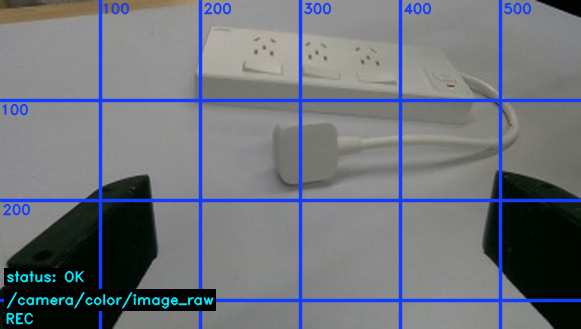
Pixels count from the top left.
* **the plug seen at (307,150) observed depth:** 21.8 cm
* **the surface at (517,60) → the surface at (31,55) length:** 47.5 cm
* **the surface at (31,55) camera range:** 30.2 cm
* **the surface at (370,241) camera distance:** 20.5 cm
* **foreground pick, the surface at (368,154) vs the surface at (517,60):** The surface at (368,154)
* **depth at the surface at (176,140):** 24.6 cm
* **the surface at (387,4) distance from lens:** 49.4 cm
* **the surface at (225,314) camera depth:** 16.5 cm
